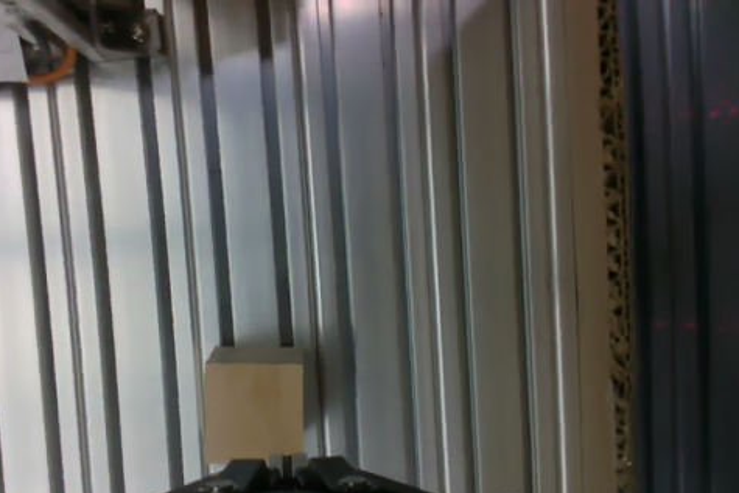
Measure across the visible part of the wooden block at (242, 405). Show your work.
Real size ≈ 5.7 cm
Opposite edges: (206, 405), (302, 405)
Size in pixels = 302 − 206 = 96 px
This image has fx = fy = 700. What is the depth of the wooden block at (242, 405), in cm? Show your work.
Distance = focal length × real size / size in pixels = 700 × 5.7 / 96 = 41.6 cm
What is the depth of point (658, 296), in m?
0.48
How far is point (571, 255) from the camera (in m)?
0.47
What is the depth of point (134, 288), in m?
0.47
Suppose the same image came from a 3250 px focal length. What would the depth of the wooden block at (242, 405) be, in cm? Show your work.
Distance = focal length × real size / size in pixels = 3250 × 5.7 / 96 = 193.0 cm
